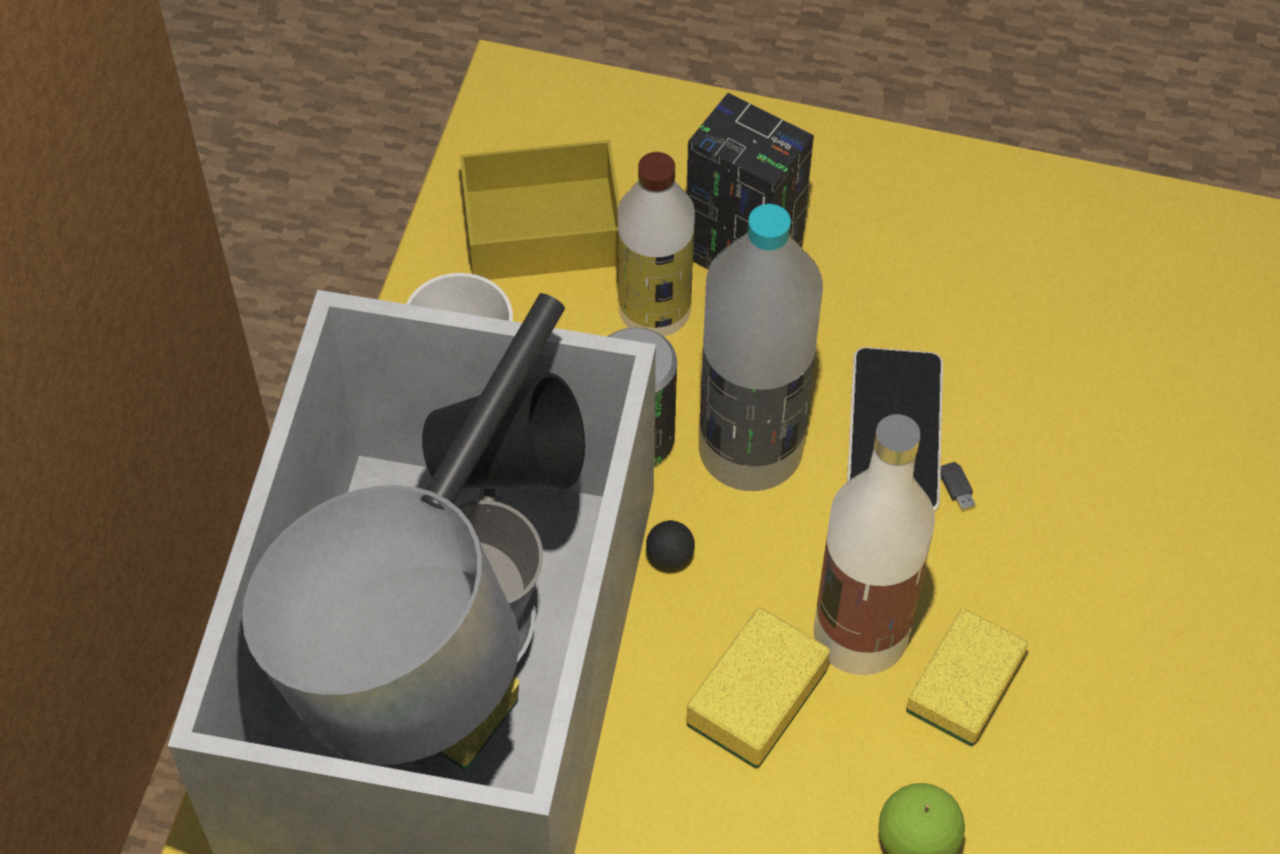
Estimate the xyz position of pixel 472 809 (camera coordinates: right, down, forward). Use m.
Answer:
(-0.111, 0.254, 1.511)

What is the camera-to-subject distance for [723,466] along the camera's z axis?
6.106 feet

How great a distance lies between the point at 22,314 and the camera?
2.076m

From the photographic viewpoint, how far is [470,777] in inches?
68.58

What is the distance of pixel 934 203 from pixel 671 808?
62.6 cm

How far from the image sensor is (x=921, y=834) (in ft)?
5.455

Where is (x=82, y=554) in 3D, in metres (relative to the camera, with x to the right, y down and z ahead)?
(-0.577, 0.132, 2.356)

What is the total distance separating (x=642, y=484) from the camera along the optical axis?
5.800 feet

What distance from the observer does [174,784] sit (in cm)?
273.9

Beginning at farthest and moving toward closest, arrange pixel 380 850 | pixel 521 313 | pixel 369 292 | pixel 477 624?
pixel 369 292 → pixel 521 313 → pixel 380 850 → pixel 477 624

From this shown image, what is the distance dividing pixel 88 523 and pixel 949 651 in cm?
100.1

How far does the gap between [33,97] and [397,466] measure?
475mm

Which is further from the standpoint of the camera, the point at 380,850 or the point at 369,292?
the point at 369,292

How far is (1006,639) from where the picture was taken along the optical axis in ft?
5.831

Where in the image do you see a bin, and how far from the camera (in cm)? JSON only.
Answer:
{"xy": [541, 209], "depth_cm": 203.0}

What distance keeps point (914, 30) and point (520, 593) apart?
1.897 m

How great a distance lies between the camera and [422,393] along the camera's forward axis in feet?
5.874
